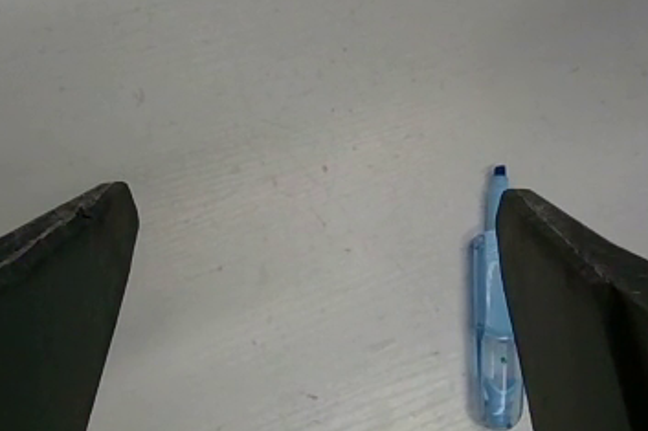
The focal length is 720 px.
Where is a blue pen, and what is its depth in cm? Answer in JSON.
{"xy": [502, 382], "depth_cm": 31.6}
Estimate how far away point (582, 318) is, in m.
0.098
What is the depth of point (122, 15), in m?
0.330
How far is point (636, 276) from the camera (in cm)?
9.5
